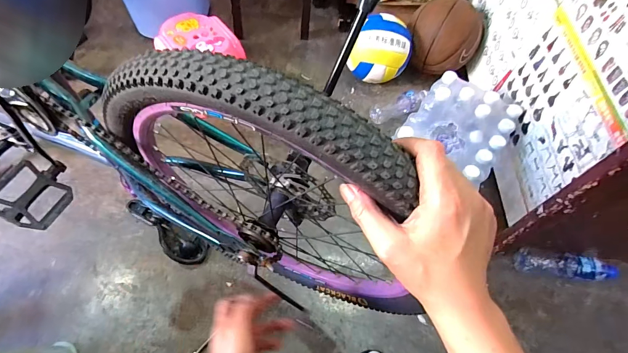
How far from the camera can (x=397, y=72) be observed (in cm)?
113.6

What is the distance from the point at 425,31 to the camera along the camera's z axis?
1.108 m

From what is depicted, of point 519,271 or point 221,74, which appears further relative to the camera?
point 519,271

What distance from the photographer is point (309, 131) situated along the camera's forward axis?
0.258m

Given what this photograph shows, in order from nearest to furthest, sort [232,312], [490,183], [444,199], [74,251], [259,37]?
[444,199] < [232,312] < [74,251] < [490,183] < [259,37]

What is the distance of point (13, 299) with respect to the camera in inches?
30.14

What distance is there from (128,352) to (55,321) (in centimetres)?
20.0

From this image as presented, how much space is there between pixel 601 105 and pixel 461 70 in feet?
2.078

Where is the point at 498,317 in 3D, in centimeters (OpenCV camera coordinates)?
(14.0, 10.8, 26.8)

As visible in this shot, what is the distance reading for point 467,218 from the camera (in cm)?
25.8

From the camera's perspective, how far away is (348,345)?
2.522 ft

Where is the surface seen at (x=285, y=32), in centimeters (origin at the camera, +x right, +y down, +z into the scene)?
(-11.0, -54.6, 133.3)

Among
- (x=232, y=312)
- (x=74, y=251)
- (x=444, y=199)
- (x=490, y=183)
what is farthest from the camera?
(x=490, y=183)

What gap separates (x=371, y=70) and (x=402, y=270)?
92.7 cm

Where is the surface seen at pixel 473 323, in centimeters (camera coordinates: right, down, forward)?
(11.5, 10.6, 25.1)

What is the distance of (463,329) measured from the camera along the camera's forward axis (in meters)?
0.249

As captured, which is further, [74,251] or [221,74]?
[74,251]

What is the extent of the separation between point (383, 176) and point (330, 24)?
126.0 cm

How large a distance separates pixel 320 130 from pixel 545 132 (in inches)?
30.25

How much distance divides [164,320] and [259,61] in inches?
36.58

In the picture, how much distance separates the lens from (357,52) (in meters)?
1.086

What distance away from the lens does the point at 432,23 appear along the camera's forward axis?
108.9 centimetres

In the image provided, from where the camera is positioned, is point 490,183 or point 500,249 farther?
point 490,183
